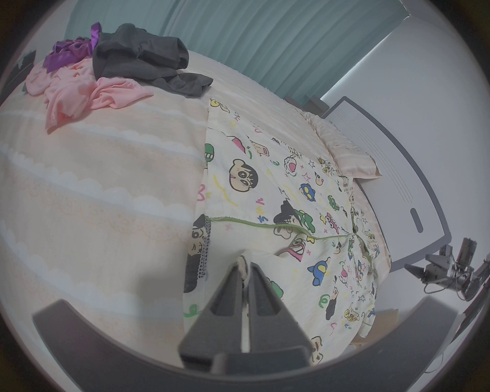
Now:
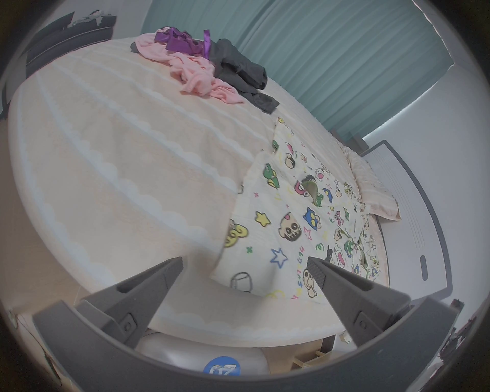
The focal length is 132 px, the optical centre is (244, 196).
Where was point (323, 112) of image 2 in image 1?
[273, 81]
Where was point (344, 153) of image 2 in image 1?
[307, 119]
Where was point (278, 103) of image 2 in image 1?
[211, 80]
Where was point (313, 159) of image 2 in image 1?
[277, 146]
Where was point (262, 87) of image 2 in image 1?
[185, 65]
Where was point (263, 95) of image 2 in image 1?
[186, 75]
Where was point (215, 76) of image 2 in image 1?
[96, 77]
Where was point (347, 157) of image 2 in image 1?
[310, 123]
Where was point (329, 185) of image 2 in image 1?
[306, 175]
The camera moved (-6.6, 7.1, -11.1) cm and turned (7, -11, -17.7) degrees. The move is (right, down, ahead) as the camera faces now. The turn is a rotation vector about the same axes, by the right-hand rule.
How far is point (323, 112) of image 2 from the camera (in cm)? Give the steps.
Same point in image 1: (273, 81)
Lens distortion: too large to triangulate
Depth by eye ≈ 123.1 cm
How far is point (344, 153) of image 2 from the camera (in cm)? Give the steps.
Same point in image 1: (307, 119)
Lens distortion: too large to triangulate
Depth by eye ≈ 88.4 cm
